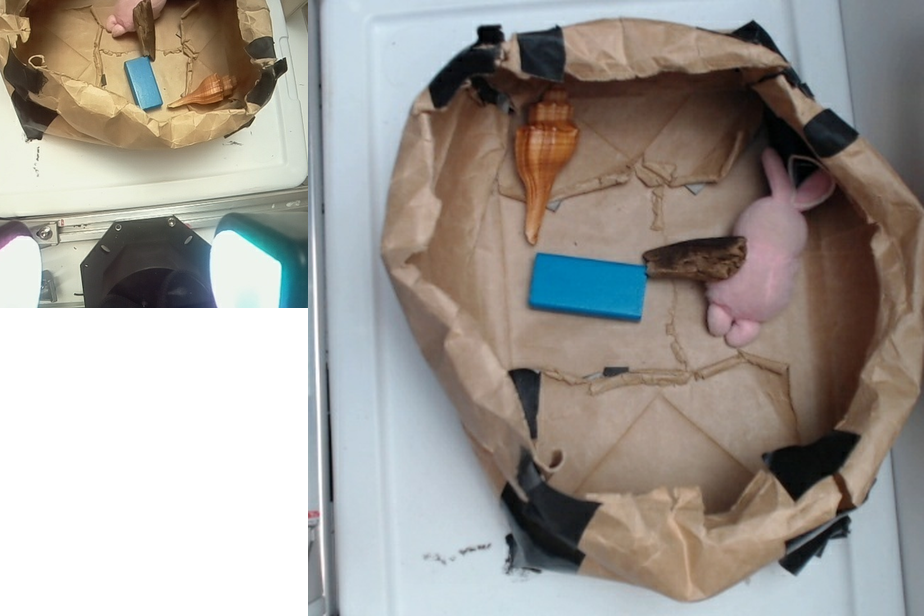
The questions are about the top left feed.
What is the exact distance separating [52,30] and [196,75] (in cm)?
16.9

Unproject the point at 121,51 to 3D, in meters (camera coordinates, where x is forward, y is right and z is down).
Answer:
(0.257, -0.035, -0.115)

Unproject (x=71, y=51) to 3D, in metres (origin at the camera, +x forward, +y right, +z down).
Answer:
(0.249, -0.090, -0.115)

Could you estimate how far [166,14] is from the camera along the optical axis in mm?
264

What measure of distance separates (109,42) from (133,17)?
1.43 inches

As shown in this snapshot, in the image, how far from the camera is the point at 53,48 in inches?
9.67

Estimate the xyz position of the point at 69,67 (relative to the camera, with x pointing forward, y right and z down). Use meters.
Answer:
(0.247, -0.091, -0.095)

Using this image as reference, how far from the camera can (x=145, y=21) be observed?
0.780 ft

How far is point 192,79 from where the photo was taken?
0.26 m

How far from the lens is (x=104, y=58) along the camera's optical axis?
254 mm

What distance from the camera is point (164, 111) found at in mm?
256

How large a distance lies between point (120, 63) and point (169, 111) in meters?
0.08

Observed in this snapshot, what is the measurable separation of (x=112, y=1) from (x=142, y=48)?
2.74 inches

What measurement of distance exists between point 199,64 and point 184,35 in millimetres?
36

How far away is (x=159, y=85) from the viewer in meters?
0.26

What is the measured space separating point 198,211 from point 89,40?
0.23 metres

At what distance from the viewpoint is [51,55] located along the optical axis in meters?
0.24

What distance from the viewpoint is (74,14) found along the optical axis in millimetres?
251
